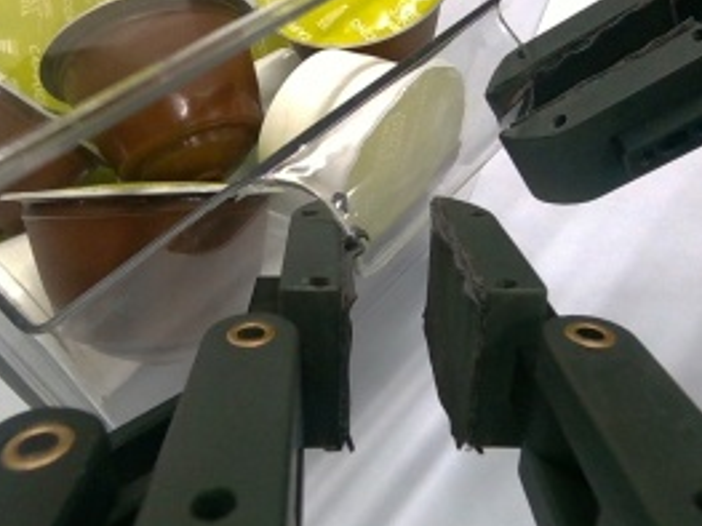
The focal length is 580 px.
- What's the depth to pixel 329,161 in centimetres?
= 10.5
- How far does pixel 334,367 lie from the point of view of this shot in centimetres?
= 7.9
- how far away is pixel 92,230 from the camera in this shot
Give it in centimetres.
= 9.7
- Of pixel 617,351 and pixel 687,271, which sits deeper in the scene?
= pixel 687,271
